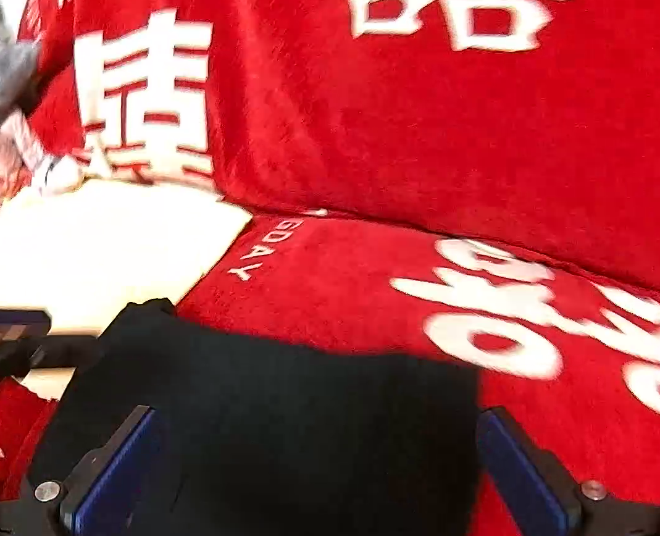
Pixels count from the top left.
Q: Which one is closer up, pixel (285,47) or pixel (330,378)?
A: I'd say pixel (330,378).
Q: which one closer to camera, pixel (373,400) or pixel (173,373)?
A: Pixel (373,400) is closest.
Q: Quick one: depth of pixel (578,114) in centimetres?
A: Estimated at 28.5 centimeters.
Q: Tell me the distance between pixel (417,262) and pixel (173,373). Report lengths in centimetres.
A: About 27.0 centimeters apart.
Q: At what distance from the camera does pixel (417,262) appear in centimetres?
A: It's 39.8 centimeters away.
